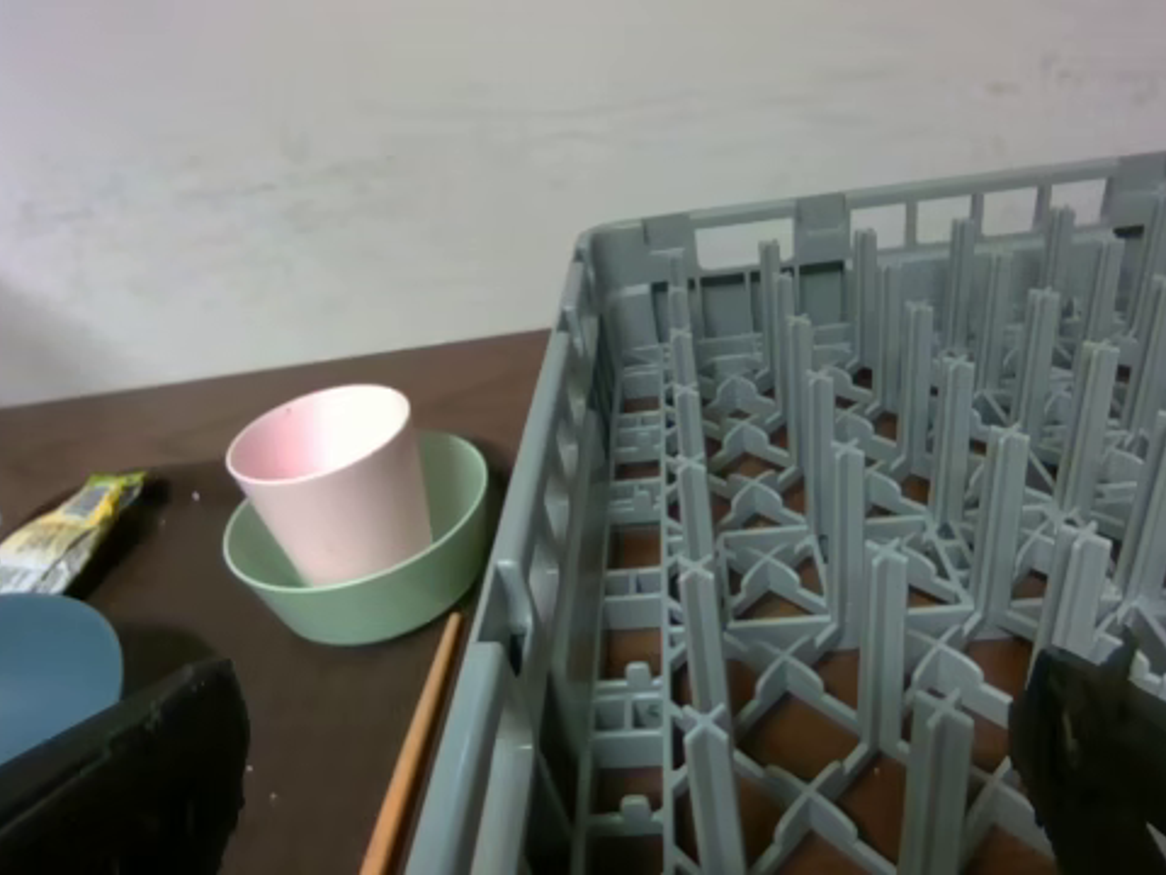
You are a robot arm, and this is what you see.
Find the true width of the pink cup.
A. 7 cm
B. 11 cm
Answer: A
